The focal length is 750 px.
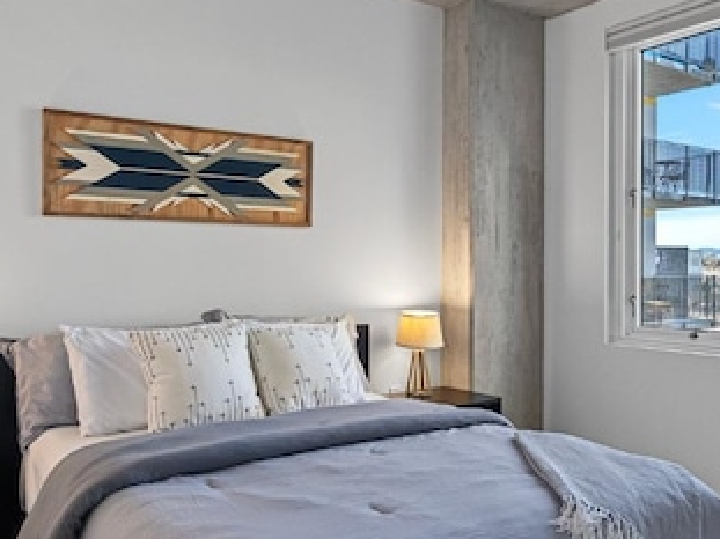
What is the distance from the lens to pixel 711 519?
2.04 metres

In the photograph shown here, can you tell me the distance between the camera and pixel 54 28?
325cm

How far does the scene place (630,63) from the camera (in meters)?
4.20

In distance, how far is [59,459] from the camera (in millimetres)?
2494

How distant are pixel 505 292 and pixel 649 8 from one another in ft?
5.64

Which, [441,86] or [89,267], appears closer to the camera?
[89,267]

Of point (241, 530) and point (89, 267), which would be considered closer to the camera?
point (241, 530)

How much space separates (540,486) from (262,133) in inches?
95.2

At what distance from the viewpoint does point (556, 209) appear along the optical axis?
4520mm

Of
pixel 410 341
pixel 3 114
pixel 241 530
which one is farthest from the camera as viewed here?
pixel 410 341

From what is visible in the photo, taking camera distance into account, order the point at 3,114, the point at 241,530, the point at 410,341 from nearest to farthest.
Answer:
the point at 241,530
the point at 3,114
the point at 410,341

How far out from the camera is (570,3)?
4.34m

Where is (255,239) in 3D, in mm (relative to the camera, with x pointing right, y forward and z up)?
(-512, 3759, 146)

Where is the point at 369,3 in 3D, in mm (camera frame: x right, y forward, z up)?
(57, 4184, 1459)

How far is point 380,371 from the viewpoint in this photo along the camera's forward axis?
13.7 ft

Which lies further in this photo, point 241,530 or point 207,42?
point 207,42

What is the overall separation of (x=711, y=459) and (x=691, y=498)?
6.21ft

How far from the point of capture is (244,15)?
3766 mm

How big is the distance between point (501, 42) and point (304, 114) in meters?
1.29

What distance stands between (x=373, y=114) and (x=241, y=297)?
1.29 meters

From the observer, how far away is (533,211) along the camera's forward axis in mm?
4516

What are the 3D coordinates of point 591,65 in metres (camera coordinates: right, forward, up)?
(1.34, 4.33, 1.17)

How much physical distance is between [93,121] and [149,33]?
51cm
